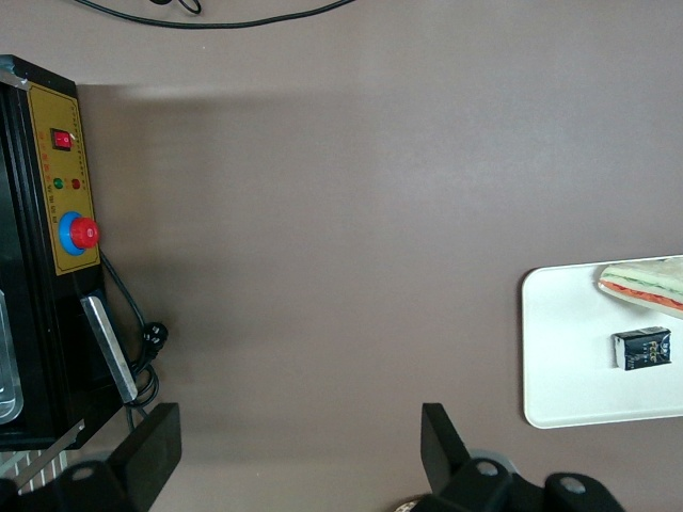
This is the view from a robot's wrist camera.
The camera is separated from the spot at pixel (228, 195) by 22.7 inches.
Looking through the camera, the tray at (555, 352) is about 24.7 inches away.
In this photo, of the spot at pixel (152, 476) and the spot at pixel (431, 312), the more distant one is the spot at pixel (431, 312).
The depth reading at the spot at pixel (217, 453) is 24.8 inches.
